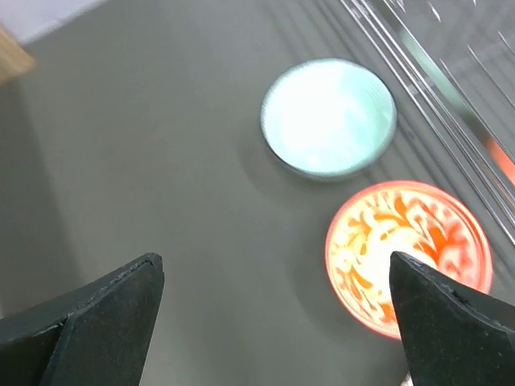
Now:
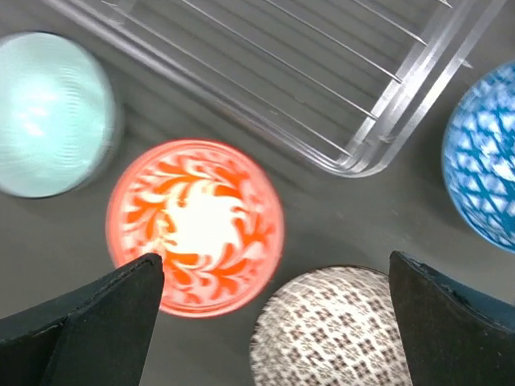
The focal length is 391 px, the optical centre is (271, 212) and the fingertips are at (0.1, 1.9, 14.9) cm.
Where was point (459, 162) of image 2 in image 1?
out of view
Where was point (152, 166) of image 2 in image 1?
[392, 193]
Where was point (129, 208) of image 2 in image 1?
[354, 215]
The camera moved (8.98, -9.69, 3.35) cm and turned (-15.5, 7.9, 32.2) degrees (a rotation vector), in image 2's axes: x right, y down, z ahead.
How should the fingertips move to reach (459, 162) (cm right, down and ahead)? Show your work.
Same point in image 1: out of view, so can't triangulate
Depth ~ 23.8 cm
Right of the camera = (x - centre x) * depth / focal length = (459 - 271) * 23.8 / 391 = 11.4 cm
Down from the camera = (y - centre y) * depth / focal length = (162 - 212) * 23.8 / 391 = -3.0 cm
From the fingertips = (right, down, depth) - fingertips = (11.4, -3.0, 23.8) - (0.1, 1.9, 14.9) = (11.3, -4.9, 8.9) cm
Would closing now pinch that exact spot? no
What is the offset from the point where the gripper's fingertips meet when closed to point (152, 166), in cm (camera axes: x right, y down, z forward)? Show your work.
Same point in image 1: (392, 193)
Lens distortion: small
Corrected for the turn = (392, 193) rotated by (15.5, -7.9, -32.2) degrees = (284, 40)
Disparity in x = 284 - 152 = 132 px
Pixels from centre = 284 - 271 = 13 px
Depth = (focal length * move right - pixels from centre * move ahead) / disparity = (391 * 8.98 - 13 * 3.35) / 132 = (3511.18 - 43.55) / 132 = 3467.63 / 132 = 26.3 cm
Right of the camera = (x - centre x) * depth / focal length = (152 - 271) * 26.3 / 391 = -8.0 cm
Down from the camera = (y - centre y) * depth / focal length = (166 - 212) * 26.3 / 391 = -3.1 cm
From the fingertips = (right, down, depth) - fingertips = (-8.0, -3.1, 26.3) - (0.1, 1.9, 14.9) = (-8.1, -5.0, 11.4) cm
Would closing now pinch that exact spot? no
